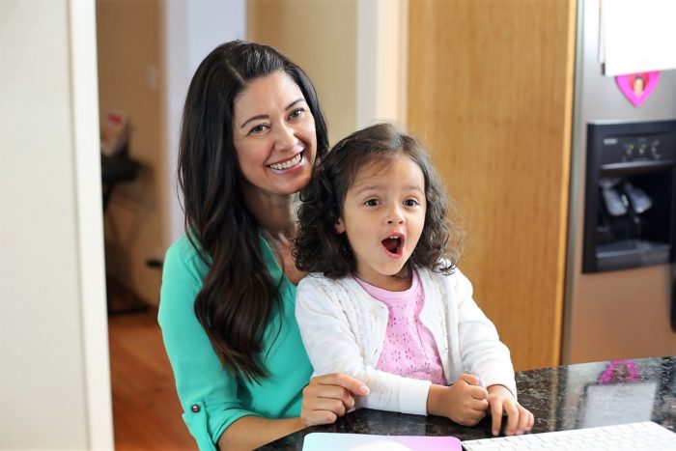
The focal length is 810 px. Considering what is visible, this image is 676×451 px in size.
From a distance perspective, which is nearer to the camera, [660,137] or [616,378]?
[616,378]

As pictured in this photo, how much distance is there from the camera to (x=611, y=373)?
1.31m

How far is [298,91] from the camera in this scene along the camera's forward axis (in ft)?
4.95

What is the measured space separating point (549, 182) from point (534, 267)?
29 cm

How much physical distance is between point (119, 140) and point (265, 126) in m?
3.68

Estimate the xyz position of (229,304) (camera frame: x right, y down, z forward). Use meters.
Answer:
(-0.19, 0.14, 1.40)

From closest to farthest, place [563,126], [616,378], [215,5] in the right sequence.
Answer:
[616,378] → [563,126] → [215,5]

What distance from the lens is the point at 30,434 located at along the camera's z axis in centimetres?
245

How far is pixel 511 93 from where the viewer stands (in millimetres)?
2656

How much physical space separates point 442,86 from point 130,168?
8.02 feet

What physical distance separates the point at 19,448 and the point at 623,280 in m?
1.94

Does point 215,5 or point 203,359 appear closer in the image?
point 203,359

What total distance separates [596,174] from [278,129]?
1381mm

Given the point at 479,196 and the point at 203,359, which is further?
the point at 479,196

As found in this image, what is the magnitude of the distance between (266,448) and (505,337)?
6.05ft

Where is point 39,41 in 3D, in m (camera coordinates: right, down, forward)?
(-0.85, -0.53, 2.32)

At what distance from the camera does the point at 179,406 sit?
340cm

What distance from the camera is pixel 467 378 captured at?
116cm

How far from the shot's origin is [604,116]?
2.49 metres

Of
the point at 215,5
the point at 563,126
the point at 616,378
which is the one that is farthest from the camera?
the point at 215,5

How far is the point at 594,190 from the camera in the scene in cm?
251

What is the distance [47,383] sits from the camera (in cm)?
245

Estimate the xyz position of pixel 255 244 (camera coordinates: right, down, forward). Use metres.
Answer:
(-0.15, 0.04, 1.49)
